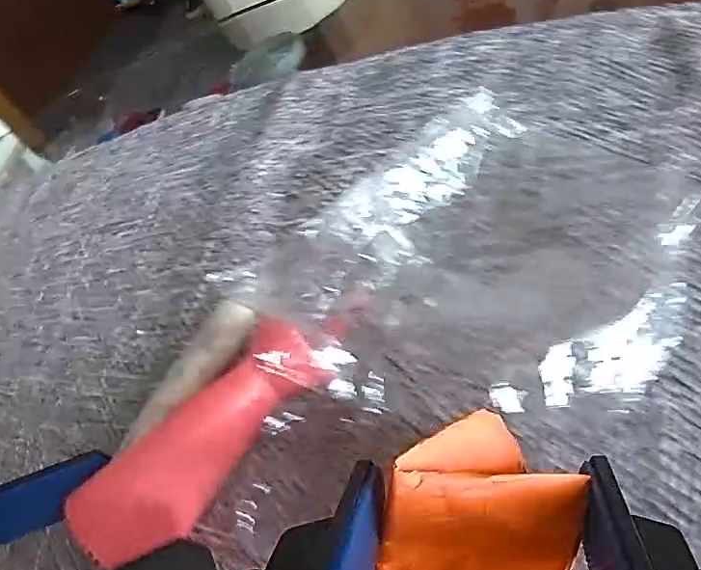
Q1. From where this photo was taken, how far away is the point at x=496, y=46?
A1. 22.7 cm

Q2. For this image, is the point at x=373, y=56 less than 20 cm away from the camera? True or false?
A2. false

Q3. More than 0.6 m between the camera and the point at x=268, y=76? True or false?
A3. false

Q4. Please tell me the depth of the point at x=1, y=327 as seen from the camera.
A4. 32.3 cm

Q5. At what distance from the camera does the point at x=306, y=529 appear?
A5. 9.5 cm

